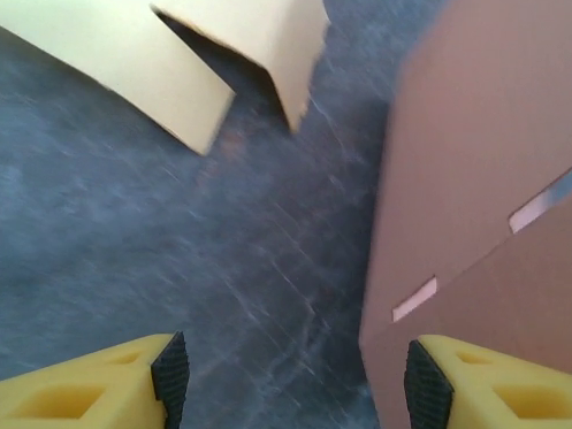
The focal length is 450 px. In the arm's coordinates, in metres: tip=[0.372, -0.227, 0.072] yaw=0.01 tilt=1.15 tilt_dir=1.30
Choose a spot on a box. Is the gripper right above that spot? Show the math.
Box: at (533, 83)
Spot straight below the gripper: (194, 402)
Offset right in the picture ≈ 0.048 m
Offset up in the picture ≈ 0.068 m
Picture right, in the arm's axes = (cos(yaw), sin(yaw)) = (cos(0.01), sin(0.01)) = (1.000, 0.010)
Picture up, in the arm's axes = (-sin(yaw), cos(yaw)) = (-0.010, 1.000)
Move = offset right · picture right + offset up · picture up = 0.048 · (1.000, 0.010) + 0.068 · (-0.010, 1.000) = (0.047, 0.068) m
Target = tip + move = (0.372, -0.227) + (0.047, 0.068) = (0.419, -0.159) m
Distance to move = √(0.047² + 0.068²) = 0.083 m
Lined up (within 0.02 m)? 0.083 ≥ 0.02, so no
